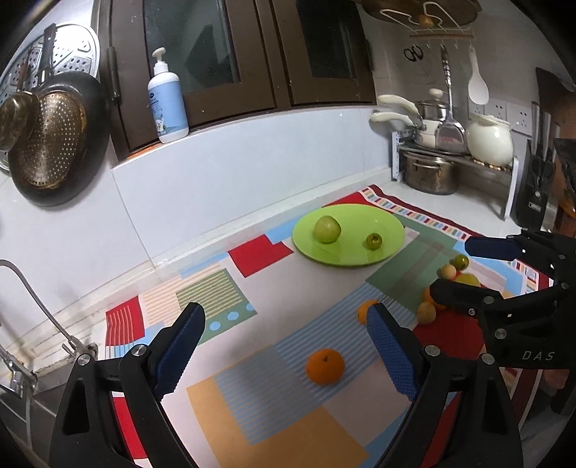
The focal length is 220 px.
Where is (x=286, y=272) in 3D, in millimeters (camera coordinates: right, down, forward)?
(2, 48, 374)

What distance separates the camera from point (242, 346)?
26.3 cm

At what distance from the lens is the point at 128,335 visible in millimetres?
284

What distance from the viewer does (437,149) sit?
1.554 ft

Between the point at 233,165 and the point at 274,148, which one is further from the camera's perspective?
the point at 274,148

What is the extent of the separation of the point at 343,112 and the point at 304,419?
607 mm

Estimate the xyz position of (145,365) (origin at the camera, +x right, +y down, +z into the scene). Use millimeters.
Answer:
(-51, 44, 60)

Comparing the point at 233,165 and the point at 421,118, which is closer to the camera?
the point at 233,165

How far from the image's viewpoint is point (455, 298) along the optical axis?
4.18 inches

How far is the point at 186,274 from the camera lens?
392 millimetres

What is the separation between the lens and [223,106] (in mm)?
389

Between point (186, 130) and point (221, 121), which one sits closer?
point (186, 130)

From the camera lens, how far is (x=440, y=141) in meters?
0.45

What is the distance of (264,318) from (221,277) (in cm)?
13.3

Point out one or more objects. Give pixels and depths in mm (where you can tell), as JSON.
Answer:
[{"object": "orange", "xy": [324, 365], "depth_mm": 193}, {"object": "pump bottle", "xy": [167, 104], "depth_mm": 281}, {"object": "lime green plate", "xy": [390, 225], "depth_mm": 415}, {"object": "large green apple", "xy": [327, 229], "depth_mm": 396}, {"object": "small green fruit", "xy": [374, 241], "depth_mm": 364}, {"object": "white kettle", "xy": [490, 139]}]

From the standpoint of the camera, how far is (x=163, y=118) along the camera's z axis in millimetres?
293

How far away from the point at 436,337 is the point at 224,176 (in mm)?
431

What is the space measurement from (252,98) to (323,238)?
0.35 meters
